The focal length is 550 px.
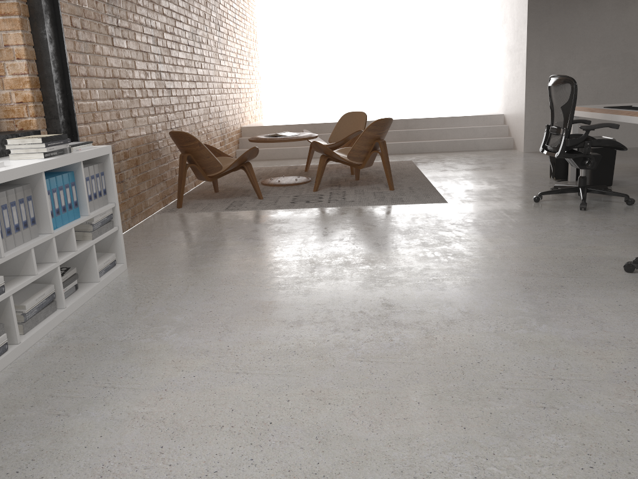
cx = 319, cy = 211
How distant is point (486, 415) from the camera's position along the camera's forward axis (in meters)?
1.80

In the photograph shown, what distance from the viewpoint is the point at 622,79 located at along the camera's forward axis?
792cm

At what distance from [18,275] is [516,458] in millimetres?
2236

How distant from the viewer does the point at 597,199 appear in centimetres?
483

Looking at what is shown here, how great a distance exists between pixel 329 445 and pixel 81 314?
5.62 feet

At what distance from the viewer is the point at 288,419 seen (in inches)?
72.5

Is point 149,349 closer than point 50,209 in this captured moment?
Yes

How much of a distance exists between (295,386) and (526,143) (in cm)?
711

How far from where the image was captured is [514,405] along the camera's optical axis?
1.85 metres

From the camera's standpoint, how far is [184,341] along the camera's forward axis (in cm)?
247

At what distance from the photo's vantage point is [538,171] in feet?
21.1

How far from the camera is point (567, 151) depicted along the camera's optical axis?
476 centimetres

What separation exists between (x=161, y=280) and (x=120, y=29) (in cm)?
243

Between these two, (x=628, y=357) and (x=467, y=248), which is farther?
(x=467, y=248)

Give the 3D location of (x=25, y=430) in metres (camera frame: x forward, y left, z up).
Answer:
(1.86, 0.99, -0.74)

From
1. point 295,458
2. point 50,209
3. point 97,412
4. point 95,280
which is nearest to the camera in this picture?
point 295,458

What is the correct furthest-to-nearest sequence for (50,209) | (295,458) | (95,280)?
(95,280)
(50,209)
(295,458)

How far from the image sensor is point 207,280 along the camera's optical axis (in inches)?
129

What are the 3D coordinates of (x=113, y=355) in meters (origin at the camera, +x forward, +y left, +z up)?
(2.37, 0.88, -0.62)

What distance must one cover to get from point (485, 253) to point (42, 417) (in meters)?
2.60

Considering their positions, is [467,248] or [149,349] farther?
[467,248]

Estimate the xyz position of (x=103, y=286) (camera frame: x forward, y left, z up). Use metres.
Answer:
(3.22, 1.26, -0.44)

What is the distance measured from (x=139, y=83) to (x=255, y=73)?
635cm
